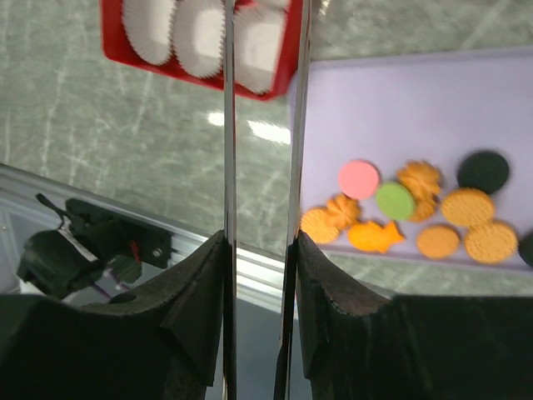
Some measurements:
Position of the orange flower cookie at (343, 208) w.r.t. the fingertips, camera axes x right, y down, z forward, in centimeters.
Answer:
(8.6, -0.7, 22.3)
